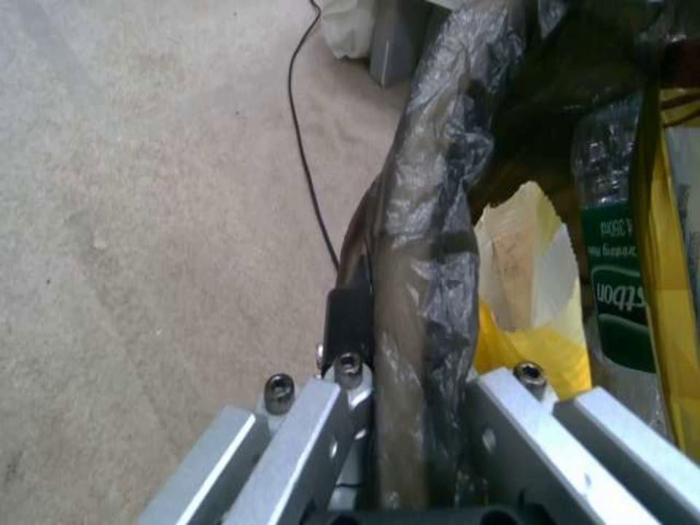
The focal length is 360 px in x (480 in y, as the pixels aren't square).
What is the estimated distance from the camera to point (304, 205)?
2.087ft

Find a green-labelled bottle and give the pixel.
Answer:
(619,292)

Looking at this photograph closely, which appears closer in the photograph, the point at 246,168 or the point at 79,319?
the point at 79,319

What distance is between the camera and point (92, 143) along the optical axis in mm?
637

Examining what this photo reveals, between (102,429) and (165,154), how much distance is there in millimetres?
385

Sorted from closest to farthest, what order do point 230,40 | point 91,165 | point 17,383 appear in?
point 17,383, point 91,165, point 230,40

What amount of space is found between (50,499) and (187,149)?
45.6cm

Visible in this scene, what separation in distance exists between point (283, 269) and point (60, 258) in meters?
0.322

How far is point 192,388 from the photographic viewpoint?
451 mm

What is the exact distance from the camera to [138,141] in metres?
0.657

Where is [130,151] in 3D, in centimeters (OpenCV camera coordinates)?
(-39.2, -15.7, 64.2)

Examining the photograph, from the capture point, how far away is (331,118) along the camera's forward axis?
0.769 meters

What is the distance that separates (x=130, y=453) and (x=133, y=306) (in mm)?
158

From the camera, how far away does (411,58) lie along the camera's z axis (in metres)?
0.823

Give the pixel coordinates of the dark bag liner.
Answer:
(430, 219)

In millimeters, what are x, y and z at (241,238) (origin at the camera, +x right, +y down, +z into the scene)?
(-170, -33, 579)

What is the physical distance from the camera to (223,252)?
1.847ft

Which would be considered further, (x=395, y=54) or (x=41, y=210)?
(x=395, y=54)

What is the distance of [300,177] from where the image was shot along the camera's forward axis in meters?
0.671
